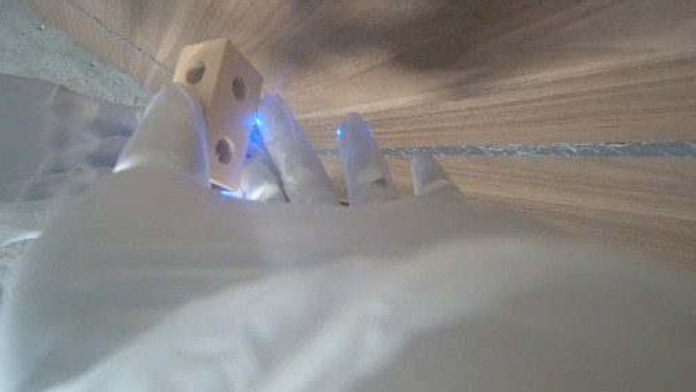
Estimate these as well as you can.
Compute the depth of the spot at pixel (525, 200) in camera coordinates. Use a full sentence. In this image, the depth of the spot at pixel (525, 200) is roughly 34.5 cm.
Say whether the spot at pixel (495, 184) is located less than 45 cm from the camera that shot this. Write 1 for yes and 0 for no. 1
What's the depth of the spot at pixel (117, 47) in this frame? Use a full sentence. The spot at pixel (117, 47) has a depth from the camera of 46.9 cm.
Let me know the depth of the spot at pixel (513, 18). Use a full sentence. Measured from the camera, the spot at pixel (513, 18) is 16.0 cm away.
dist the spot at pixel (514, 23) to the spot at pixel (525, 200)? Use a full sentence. Going straight from the spot at pixel (514, 23) to the spot at pixel (525, 200) covers 22.6 cm.
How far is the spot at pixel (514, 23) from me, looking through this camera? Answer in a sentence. The distance between the camera and the spot at pixel (514, 23) comes out to 16.2 cm.
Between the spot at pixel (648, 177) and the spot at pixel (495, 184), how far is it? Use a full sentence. The Euclidean distance from the spot at pixel (495, 184) to the spot at pixel (648, 177) measures 11.9 cm.
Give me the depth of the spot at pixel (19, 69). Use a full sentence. The spot at pixel (19, 69) appears at a camera distance of 49.7 cm.
